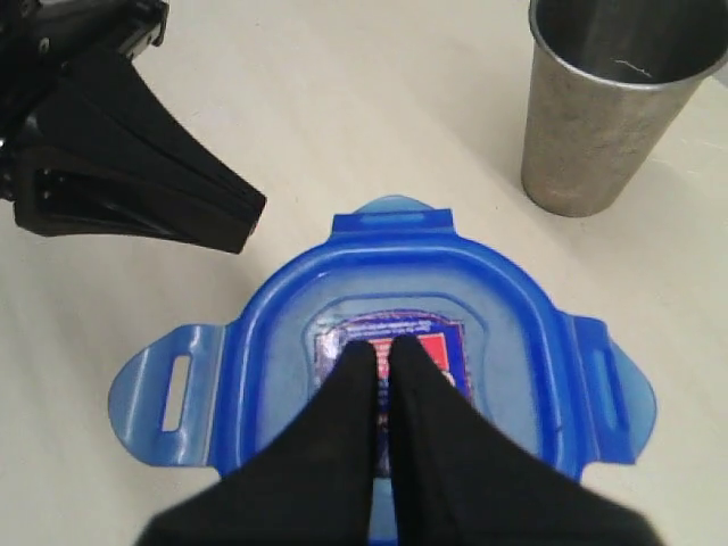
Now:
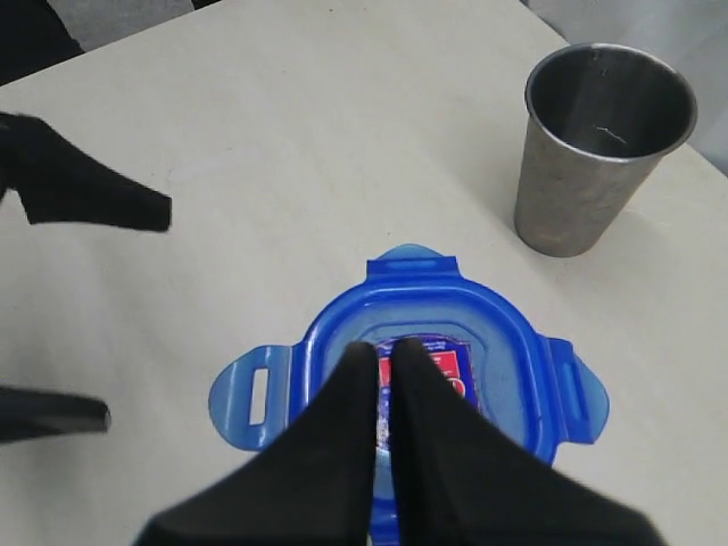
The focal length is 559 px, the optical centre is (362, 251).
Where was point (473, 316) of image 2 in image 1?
[468, 286]
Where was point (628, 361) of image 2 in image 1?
[659, 333]
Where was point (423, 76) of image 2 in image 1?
[413, 21]
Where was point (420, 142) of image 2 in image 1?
[411, 95]
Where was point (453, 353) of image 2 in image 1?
[440, 336]
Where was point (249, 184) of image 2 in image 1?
[219, 150]
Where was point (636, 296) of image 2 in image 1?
[666, 257]
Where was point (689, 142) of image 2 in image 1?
[723, 78]
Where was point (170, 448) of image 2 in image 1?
hidden
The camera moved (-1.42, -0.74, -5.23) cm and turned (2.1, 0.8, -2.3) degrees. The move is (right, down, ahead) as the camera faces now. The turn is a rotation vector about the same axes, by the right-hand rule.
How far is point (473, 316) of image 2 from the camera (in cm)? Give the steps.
In image 1: (468, 286)
Lens distortion: small
Corrected for the turn = (468, 286) rotated by (-2.1, -0.8, 2.3) degrees = (458, 311)
Parallax in x = 458 - 473 = -15 px
Pixels from centre = 458 - 362 = 96 px
Depth = (focal length × move right - pixels from centre × move ahead) / parallax = (559 × (-1.42) - 96 × (-5.23)) / (-15) = (-793.78 - (-502.08)) / (-15) = -291.7 / (-15) = 19.4 cm
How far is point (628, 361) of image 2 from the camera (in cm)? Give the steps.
In image 1: (659, 333)
Lens distortion: small
Corrected for the turn = (659, 333) rotated by (-2.1, -0.8, 2.3) degrees = (647, 365)
Parallax in x = 647 - 628 = 19 px
Pixels from centre = 647 - 362 = 285 px
Depth = (focal length × move right - pixels from centre × move ahead) / parallax = (559 × (-1.42) - 285 × (-5.23)) / 19 = (-793.78 - (-1490.55)) / 19 = 696.77 / 19 = 36.7 cm
